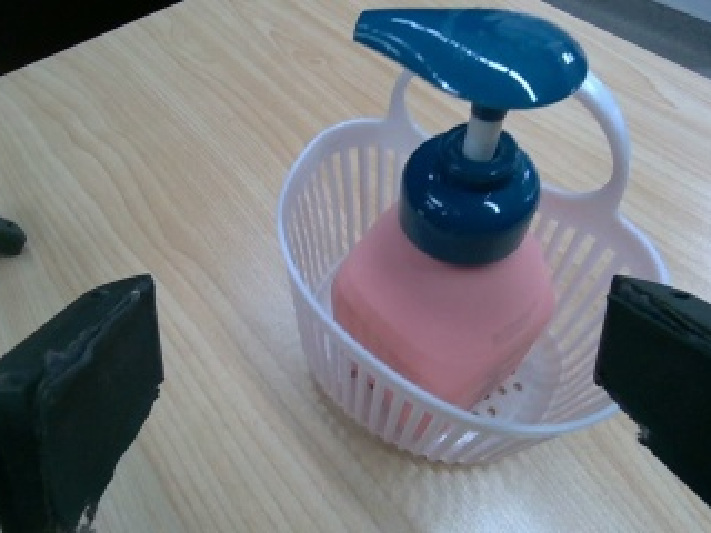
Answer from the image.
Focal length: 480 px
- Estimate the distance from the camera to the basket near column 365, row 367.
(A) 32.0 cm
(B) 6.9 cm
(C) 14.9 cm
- (C)
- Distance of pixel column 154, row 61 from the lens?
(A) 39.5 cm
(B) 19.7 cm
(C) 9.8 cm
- (A)
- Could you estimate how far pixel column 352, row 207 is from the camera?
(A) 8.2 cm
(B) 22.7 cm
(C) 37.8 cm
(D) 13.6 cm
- (B)
